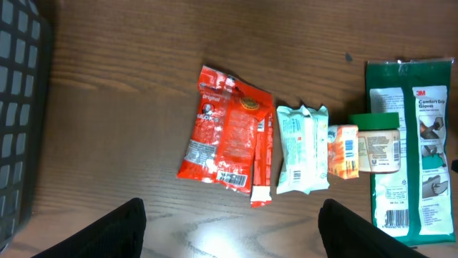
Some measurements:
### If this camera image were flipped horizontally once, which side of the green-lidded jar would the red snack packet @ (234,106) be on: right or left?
right

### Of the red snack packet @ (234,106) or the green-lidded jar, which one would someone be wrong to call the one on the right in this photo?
the red snack packet

